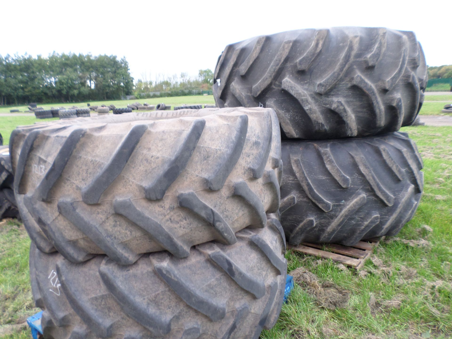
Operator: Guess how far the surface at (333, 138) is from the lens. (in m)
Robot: 2.53
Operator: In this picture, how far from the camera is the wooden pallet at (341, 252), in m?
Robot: 2.70
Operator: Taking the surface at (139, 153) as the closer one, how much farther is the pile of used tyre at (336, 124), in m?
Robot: 0.99
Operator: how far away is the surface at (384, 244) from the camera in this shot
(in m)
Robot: 2.83
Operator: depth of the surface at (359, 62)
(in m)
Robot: 2.24
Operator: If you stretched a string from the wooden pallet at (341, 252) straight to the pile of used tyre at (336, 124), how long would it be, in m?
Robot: 0.97
